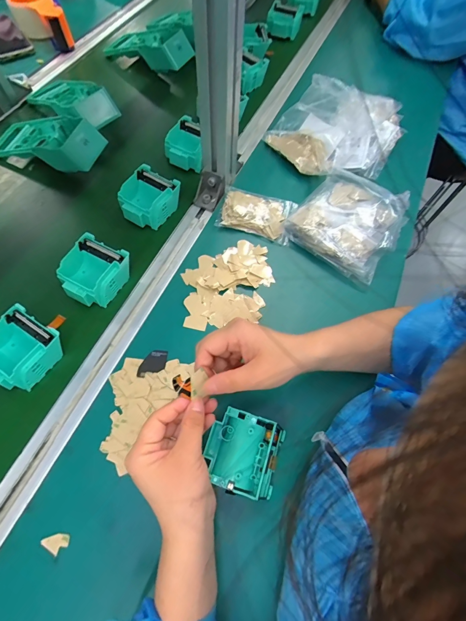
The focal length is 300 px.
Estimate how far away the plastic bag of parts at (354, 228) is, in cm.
45.7
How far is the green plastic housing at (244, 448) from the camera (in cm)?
31.9
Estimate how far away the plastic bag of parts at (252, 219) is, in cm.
47.0
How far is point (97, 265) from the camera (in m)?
0.389
